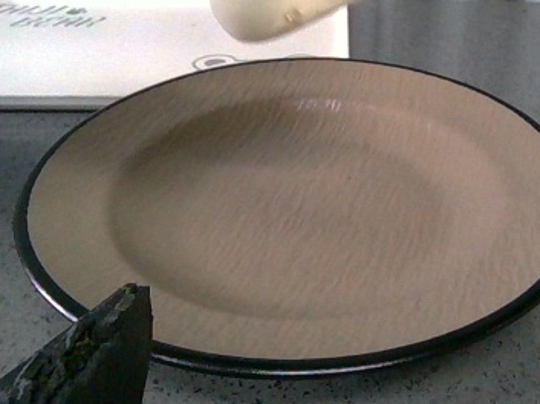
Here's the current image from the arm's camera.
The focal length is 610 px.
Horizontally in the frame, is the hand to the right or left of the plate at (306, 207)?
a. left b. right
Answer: b.
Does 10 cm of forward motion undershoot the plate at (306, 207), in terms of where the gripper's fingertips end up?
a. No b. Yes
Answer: b.
